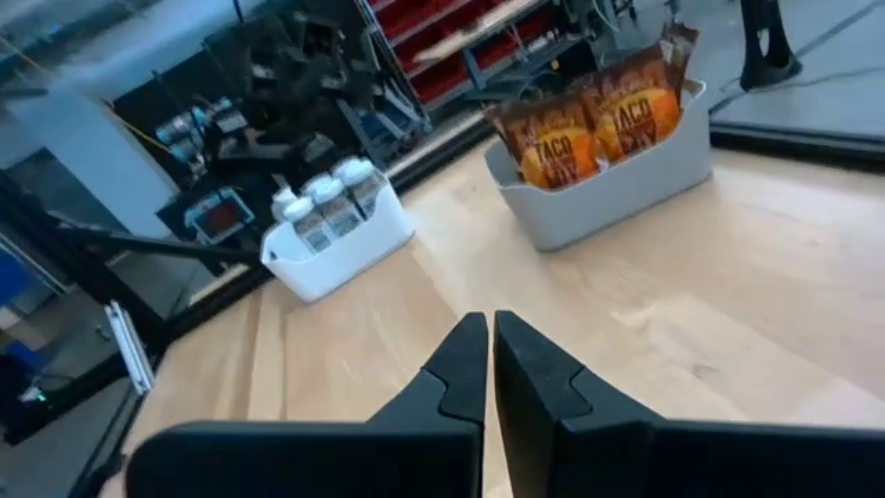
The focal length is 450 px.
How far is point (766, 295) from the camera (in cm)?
28.0
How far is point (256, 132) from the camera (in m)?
0.701
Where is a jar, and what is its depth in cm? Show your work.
Location: (339, 209)
Endpoints: (322, 182), (350, 232)
Apparent size = √((350 - 322)² + (232 - 182)²) = 57 px
Actual size ≈ 7.5 cm
Depth = focal length × actual size / apparent size = 450 × 7.5 / 57 = 59.2 cm
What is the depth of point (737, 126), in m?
0.409
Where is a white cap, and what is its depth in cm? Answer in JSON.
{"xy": [299, 208], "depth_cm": 58.2}
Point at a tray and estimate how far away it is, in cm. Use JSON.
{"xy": [563, 215], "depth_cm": 40.2}
